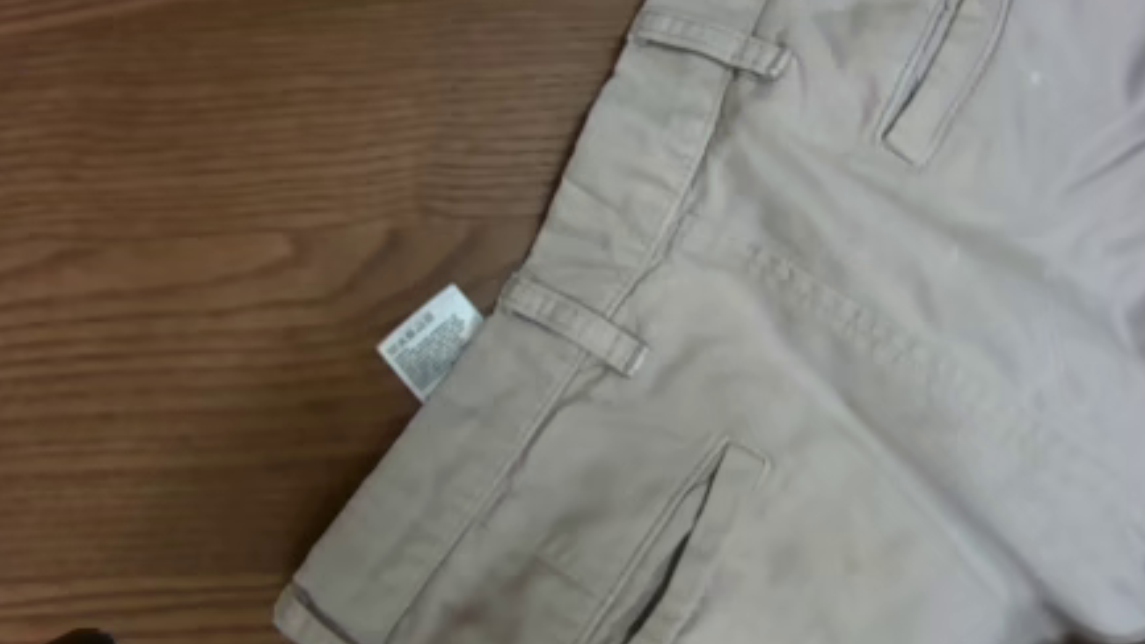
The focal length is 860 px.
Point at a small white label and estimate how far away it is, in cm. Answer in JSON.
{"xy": [420, 349], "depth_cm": 31.2}
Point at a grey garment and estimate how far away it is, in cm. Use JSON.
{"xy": [908, 391], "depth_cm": 31.0}
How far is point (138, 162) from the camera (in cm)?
31.2
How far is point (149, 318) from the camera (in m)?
0.313
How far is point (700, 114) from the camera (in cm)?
31.0
